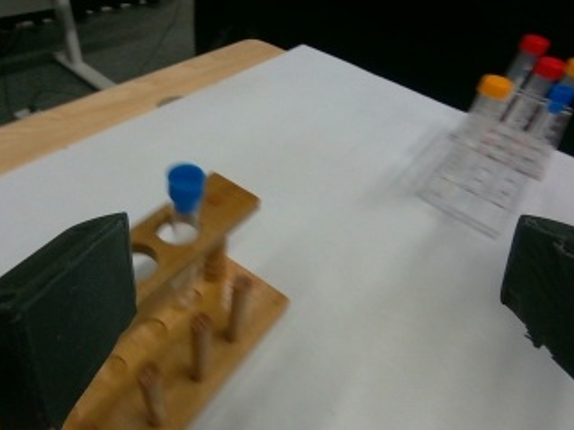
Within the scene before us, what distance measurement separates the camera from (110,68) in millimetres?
1714

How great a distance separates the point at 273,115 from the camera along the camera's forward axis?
44.8cm

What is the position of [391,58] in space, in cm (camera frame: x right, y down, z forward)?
(28.9, -43.3, 107.5)

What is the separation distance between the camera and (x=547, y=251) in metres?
0.075

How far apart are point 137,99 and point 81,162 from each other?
0.153 metres

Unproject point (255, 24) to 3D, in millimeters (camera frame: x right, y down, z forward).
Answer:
(-119, -721, 1465)

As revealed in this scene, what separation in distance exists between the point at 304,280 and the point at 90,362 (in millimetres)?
225

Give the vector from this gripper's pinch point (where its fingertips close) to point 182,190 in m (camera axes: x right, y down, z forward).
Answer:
(-0.053, -0.018, 0.052)

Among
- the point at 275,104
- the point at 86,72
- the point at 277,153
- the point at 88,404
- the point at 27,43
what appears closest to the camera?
the point at 88,404

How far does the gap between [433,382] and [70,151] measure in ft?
1.148

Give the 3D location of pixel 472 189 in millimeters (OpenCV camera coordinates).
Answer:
(166, -23, 350)

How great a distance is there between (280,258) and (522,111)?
0.897 feet

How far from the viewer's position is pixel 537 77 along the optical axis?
34.2cm

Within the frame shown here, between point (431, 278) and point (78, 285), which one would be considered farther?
point (431, 278)

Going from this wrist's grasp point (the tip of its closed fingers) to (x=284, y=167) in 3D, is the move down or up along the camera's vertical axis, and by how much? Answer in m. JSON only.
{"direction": "up", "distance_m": 0.054}

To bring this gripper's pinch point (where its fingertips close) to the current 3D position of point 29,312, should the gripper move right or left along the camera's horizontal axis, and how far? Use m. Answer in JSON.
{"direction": "left", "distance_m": 0.045}

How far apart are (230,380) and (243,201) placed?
4.21 inches

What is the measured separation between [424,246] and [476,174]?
0.083m

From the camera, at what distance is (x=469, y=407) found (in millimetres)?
240

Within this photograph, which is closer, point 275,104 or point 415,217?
point 415,217

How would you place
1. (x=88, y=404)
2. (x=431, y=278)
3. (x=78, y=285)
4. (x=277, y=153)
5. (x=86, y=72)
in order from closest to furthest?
(x=78, y=285)
(x=88, y=404)
(x=431, y=278)
(x=277, y=153)
(x=86, y=72)

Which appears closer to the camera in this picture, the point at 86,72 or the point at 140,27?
the point at 86,72

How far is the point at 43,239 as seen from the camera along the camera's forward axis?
0.279 m

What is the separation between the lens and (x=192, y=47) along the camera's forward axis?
198.1cm

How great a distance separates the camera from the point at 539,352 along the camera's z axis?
27.6 centimetres

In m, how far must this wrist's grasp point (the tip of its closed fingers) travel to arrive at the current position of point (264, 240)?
0.200

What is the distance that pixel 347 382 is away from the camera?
23.9 cm
